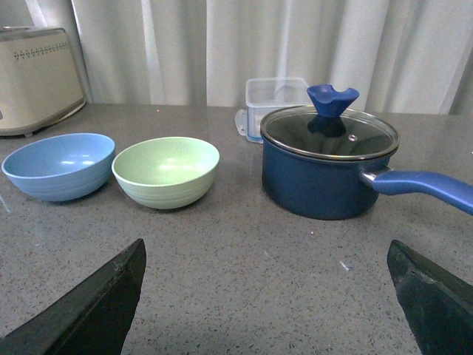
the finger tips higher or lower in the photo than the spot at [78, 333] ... higher
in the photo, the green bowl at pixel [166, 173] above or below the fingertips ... above
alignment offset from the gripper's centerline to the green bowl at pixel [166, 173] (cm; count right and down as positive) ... [-11, 13]
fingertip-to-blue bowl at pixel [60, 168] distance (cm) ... 43
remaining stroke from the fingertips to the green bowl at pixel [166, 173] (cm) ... 30
